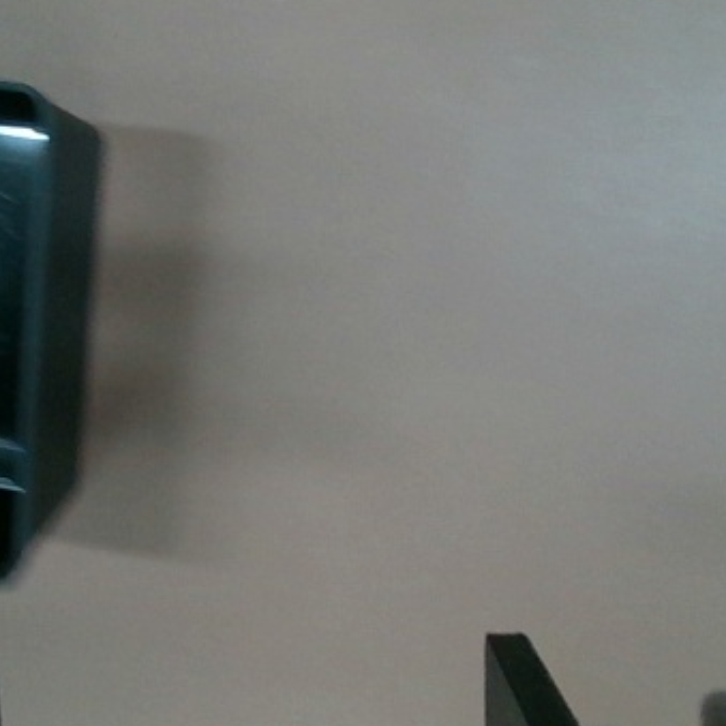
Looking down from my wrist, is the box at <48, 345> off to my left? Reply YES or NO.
YES
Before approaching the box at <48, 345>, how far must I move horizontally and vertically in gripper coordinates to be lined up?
0.107 meters to the left and 0.033 meters up
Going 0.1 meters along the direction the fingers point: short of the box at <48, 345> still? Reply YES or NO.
YES
